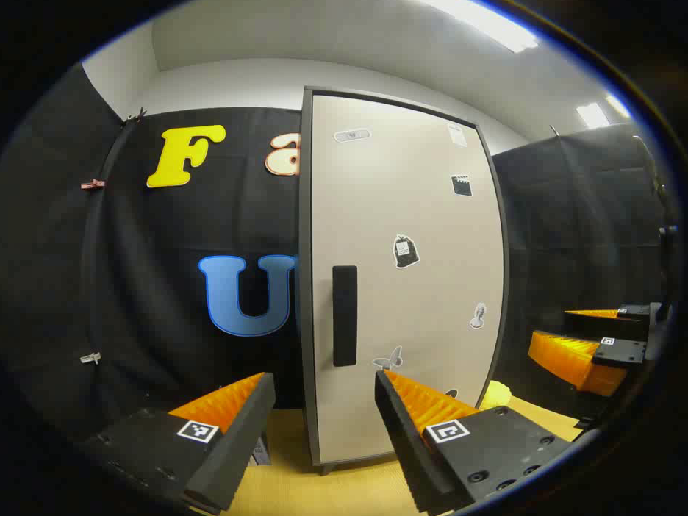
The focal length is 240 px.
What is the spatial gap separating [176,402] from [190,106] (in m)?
1.463

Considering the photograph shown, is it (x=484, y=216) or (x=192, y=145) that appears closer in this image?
(x=484, y=216)

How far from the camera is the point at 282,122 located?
2.790 ft

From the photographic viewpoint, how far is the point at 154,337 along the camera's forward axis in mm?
582

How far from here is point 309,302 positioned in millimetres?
299

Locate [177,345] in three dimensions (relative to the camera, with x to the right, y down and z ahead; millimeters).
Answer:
(-566, 342, 608)

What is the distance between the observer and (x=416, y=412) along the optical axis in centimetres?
8.9

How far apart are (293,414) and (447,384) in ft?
2.060

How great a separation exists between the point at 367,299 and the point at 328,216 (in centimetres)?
13.7

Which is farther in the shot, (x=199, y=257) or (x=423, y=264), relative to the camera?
(x=199, y=257)

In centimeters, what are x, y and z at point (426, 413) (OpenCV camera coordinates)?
(4.3, 8.6, 8.7)

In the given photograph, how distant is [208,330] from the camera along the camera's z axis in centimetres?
65.4

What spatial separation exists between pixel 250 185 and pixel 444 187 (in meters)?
0.669

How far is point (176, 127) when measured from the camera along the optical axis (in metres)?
0.655

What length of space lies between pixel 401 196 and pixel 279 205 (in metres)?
0.570

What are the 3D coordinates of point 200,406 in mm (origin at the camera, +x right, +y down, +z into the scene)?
(-73, 89, 82)

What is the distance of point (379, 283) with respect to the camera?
0.317 meters

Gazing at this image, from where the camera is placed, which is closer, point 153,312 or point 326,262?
point 326,262

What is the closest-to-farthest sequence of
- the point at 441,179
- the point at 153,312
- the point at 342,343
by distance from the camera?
the point at 342,343 → the point at 441,179 → the point at 153,312

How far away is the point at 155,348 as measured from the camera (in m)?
0.578

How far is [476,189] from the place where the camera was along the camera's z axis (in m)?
0.374

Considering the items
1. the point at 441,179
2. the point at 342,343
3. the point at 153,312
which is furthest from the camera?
the point at 153,312
